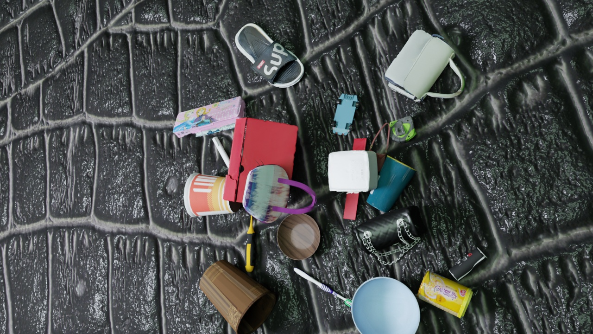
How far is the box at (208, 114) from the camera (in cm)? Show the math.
Edge pixels: (173, 129), (245, 109)
True size ≈ 22.1 cm
Size in the image = √((245 − 173)² + (129 − 109)²) = 75 px
Focal length ≈ 430 px
Distance from the camera = focal length × true size / size in the image = 430 × 22.1 / 75 = 126.7 cm
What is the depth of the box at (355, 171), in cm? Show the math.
Edge pixels: (327, 171), (377, 171)
True size ≈ 11.9 cm
Size in the image = 377 − 327 = 50 px
Distance from the camera = focal length × true size / size in the image = 430 × 11.9 / 50 = 102.3 cm
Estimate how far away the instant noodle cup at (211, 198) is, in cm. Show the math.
Edge pixels: (184, 203), (240, 203)
True size ≈ 15.6 cm
Size in the image = 240 − 184 = 56 px
Distance from the camera = focal length × true size / size in the image = 430 × 15.6 / 56 = 119.8 cm
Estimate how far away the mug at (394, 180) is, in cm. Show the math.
Edge pixels: (402, 162), (378, 210)
True size ≈ 12.6 cm
Size in the image = √((402 − 378)² + (210 − 162)²) = 54 px
Distance from the camera = focal length × true size / size in the image = 430 × 12.6 / 54 = 100.3 cm
